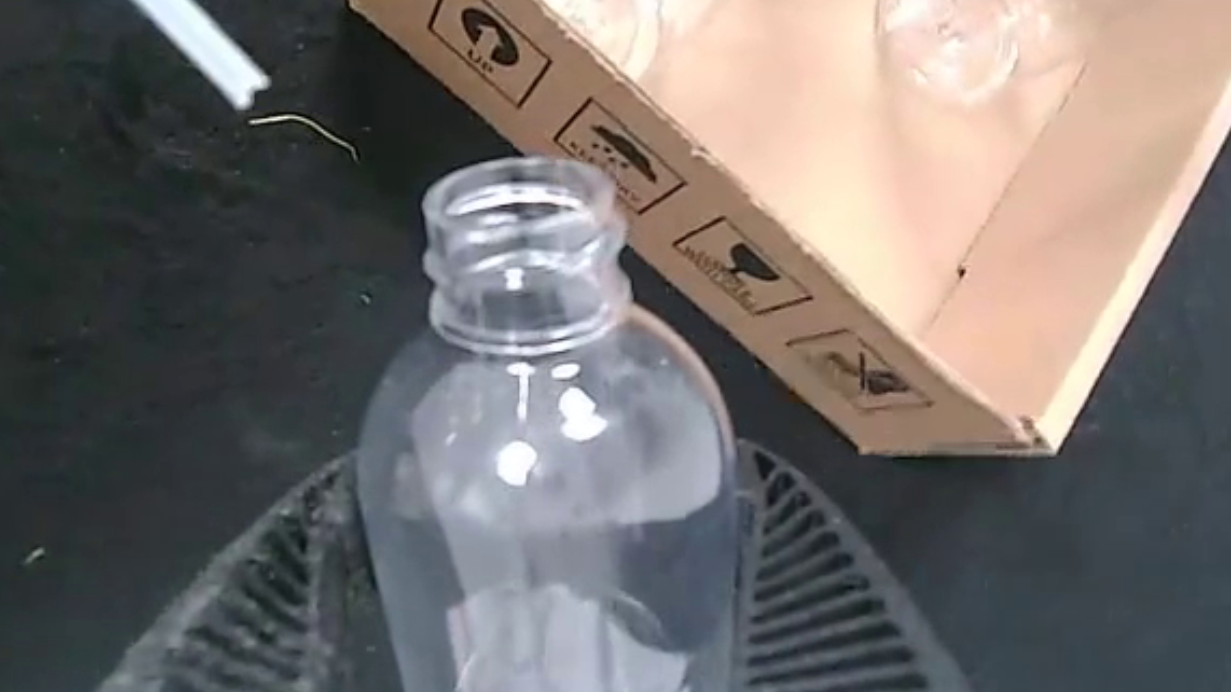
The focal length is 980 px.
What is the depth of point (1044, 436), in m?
0.17
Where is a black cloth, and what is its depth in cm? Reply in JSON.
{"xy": [139, 302], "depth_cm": 18.9}
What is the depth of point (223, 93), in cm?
19.9
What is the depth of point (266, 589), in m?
0.10
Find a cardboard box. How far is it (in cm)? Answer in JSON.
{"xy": [938, 270], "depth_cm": 23.8}
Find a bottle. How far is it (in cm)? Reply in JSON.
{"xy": [544, 460], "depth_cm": 10.7}
